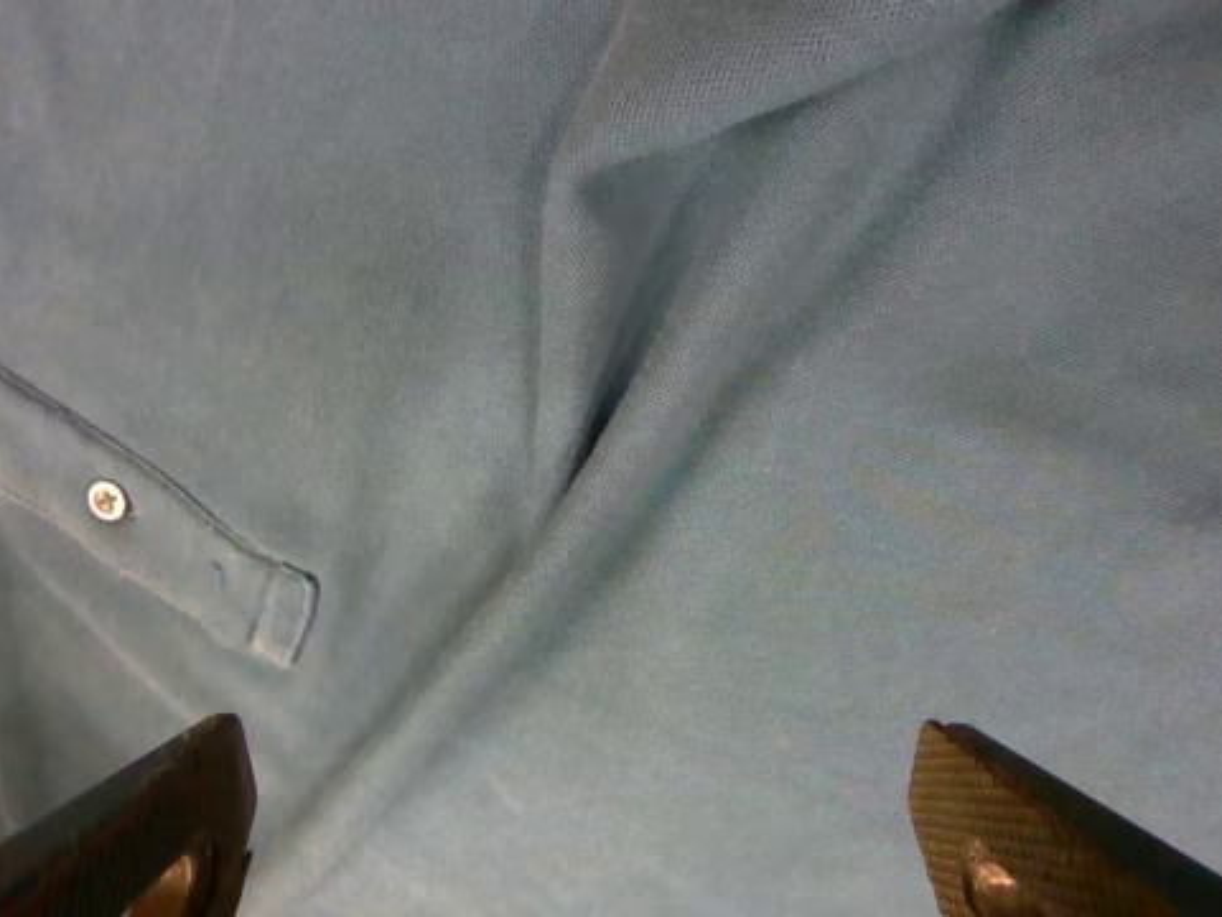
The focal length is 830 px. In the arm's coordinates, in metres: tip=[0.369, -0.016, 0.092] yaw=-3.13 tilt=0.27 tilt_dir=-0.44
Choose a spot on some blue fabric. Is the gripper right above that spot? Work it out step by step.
Blue fabric: at (770, 370)
Going straight down, the gripper lands at: (713, 475)
Offset right in the image: about 0.011 m
Offset up in the image: about 0.025 m
Image right, in the arm's axes = (cos(yaw), sin(yaw)) = (cos(-3.13), sin(-3.13)) = (-1.000, -0.012)
Image up, in the arm's axes = (-sin(yaw), cos(yaw)) = (0.012, -1.000)
Move = offset right * image right + offset up * image up = 0.011 * (-1.000, -0.012) + 0.025 * (0.012, -1.000) = (-0.011, -0.025) m
Goal = tip + move = (0.369, -0.016) + (-0.011, -0.025) = (0.358, -0.041) m
Length of the move = sqrt((-0.011)^2 + (-0.025)^2) = 0.027 m
Lined up (within 0.02 m)? 0.027 >= 0.02, so no
